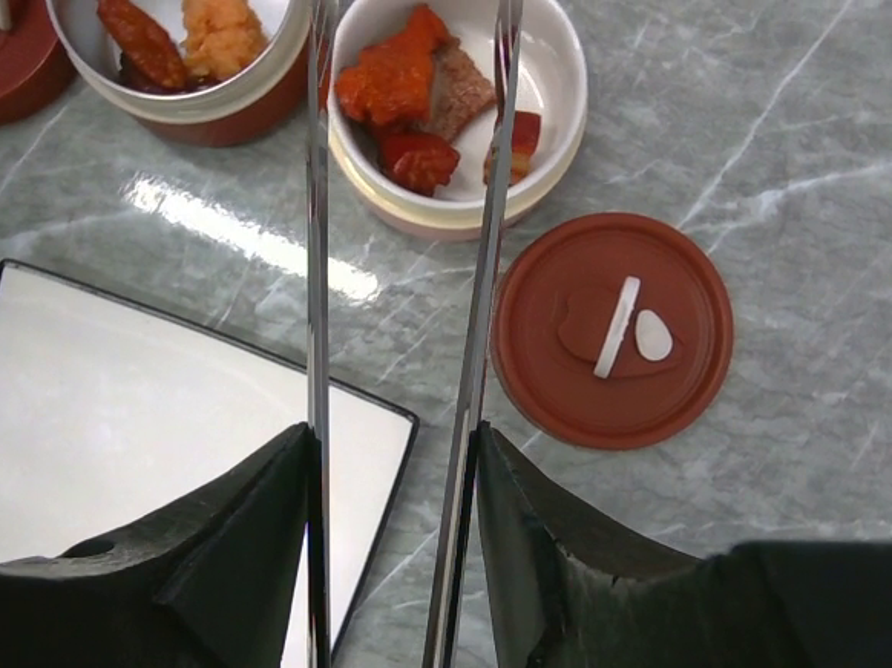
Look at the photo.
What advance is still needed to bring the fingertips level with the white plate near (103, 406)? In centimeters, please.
About 9.1 centimeters

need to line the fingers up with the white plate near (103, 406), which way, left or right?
Left

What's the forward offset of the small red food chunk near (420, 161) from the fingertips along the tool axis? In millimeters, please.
About 150 millimeters

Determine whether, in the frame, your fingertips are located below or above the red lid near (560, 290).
Below

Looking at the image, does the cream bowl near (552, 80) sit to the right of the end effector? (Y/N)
Y

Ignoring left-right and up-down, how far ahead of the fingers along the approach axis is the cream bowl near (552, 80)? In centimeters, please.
About 19.1 centimeters

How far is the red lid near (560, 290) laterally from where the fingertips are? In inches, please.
2.9 inches to the right

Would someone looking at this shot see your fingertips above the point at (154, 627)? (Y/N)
Y

